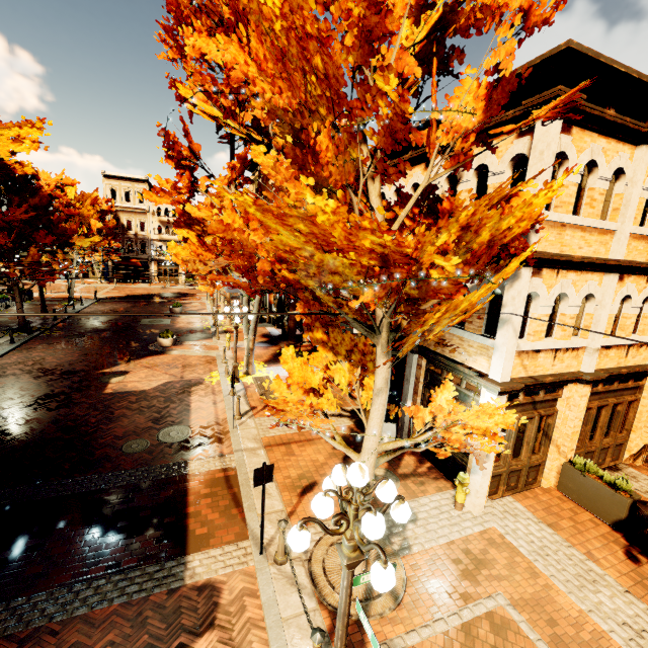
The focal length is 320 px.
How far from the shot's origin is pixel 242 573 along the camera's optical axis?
20.1 feet

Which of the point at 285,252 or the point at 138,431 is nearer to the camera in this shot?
the point at 285,252

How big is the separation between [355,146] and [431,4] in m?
2.08

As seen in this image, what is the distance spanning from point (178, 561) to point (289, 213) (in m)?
6.94

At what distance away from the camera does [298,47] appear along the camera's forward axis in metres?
3.31

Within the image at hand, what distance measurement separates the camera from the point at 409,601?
575 centimetres

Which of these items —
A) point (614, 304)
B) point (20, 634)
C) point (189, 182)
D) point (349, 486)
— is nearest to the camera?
point (349, 486)

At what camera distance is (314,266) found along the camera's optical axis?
14.2 ft

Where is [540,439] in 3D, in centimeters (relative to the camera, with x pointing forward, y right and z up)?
(888, 593, -318)

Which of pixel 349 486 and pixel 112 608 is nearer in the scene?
pixel 349 486

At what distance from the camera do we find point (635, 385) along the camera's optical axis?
32.0 feet

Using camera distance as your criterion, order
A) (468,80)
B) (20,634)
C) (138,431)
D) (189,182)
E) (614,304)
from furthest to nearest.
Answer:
(189,182), (138,431), (614,304), (20,634), (468,80)

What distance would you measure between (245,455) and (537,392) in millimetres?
8060

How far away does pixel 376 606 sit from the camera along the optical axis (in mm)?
5582

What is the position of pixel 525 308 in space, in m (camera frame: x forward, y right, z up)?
(7.37, 4.59, 0.36)

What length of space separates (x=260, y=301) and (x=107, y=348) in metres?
10.4

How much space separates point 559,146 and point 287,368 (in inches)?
269

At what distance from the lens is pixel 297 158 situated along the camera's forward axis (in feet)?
13.3

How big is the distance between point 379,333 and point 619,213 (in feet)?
22.8

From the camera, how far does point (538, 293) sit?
23.4 ft

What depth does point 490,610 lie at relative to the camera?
5.68 meters

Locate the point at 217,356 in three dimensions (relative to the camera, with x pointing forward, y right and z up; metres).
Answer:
(17.59, -5.80, -1.79)

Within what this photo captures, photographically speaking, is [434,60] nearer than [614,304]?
Yes
